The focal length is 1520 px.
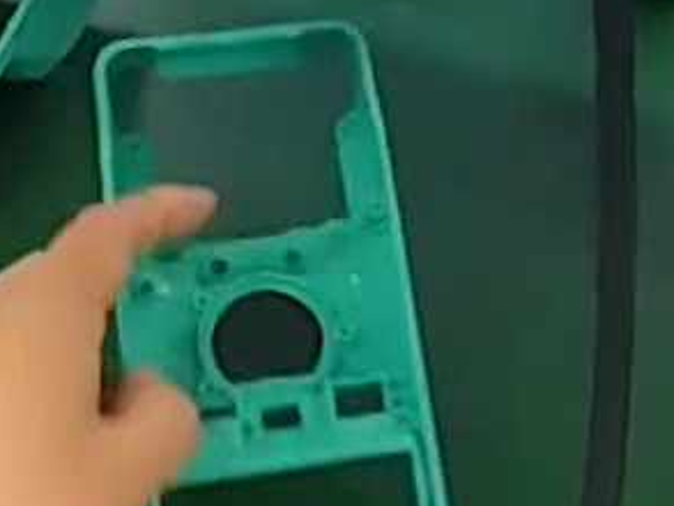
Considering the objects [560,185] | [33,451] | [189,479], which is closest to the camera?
[33,451]

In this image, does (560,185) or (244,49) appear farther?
(560,185)

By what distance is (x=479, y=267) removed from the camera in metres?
0.50

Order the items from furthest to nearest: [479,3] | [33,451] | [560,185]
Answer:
[479,3]
[560,185]
[33,451]

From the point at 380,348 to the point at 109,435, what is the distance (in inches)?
3.57

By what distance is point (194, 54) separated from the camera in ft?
1.53

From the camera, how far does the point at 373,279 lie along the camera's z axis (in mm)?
447

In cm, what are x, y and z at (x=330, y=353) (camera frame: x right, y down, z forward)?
(-0.2, 2.8, 43.6)

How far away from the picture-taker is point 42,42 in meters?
0.54

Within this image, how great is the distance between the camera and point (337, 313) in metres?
0.44

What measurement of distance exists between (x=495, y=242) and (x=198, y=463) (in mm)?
144

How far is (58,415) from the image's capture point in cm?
36.8

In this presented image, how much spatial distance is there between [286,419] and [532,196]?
142 millimetres

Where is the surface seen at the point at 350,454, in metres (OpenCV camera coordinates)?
(0.004, 0.054, 0.415)

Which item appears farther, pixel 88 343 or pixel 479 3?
pixel 479 3

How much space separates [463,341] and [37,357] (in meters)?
0.16

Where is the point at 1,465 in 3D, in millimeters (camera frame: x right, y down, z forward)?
(-75, 48, 356)

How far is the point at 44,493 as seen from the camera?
356 millimetres

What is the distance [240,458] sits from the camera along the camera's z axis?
41.3 cm

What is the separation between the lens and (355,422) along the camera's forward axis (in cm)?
41.9

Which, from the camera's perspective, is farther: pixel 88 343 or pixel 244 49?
pixel 244 49

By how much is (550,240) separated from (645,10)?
0.14 meters

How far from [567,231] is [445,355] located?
0.209 ft
